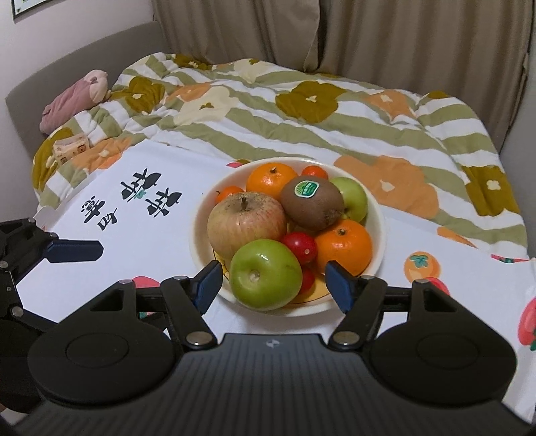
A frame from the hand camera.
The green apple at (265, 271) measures 5.1 cm across.
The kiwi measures 5.5 cm across.
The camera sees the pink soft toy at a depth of 79.4 cm.
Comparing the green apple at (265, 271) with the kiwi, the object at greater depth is the kiwi.
